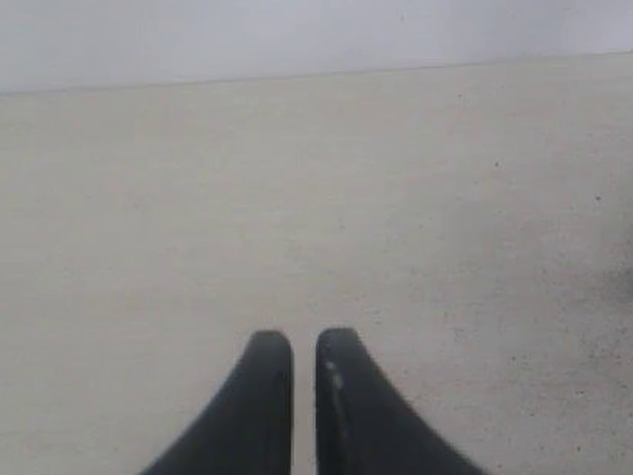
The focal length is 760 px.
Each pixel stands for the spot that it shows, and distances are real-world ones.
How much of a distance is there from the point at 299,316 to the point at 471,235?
0.123 metres

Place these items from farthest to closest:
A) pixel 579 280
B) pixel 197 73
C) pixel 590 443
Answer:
pixel 197 73
pixel 579 280
pixel 590 443

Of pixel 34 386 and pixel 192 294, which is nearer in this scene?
pixel 34 386

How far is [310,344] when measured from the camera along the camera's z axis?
388 mm

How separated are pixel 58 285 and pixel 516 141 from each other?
0.329 m

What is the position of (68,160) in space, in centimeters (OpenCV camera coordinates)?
(-18.2, -5.7, 55.7)

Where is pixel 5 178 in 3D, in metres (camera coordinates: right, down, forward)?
(-0.220, -0.042, 0.538)

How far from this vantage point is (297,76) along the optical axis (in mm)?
667

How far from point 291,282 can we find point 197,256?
64 mm

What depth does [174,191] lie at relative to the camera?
0.516 m

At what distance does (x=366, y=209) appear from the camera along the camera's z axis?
1.596ft

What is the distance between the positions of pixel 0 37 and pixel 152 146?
0.188 metres

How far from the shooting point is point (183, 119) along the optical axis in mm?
604

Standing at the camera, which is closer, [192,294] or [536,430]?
[536,430]

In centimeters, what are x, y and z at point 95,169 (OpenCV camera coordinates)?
(-15.9, -4.9, 54.5)

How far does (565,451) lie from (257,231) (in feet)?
0.726

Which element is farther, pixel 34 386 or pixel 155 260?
pixel 155 260

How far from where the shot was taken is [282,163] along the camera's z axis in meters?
0.539

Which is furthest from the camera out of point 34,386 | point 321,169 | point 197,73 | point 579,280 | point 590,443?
point 197,73

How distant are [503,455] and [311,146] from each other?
0.290 metres

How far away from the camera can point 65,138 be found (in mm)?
585

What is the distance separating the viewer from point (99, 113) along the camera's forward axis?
2.031ft

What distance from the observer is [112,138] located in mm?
582
